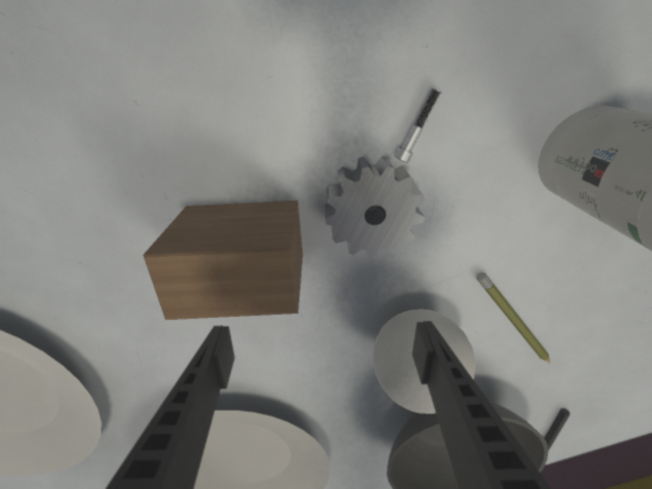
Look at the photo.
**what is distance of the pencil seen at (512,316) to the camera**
25.4 centimetres

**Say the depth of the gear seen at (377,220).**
20.5 centimetres

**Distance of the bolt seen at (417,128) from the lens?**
18.9 centimetres

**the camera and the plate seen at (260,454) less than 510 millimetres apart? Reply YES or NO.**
YES

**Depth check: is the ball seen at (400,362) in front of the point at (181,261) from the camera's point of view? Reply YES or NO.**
NO

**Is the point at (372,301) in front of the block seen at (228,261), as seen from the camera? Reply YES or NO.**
NO

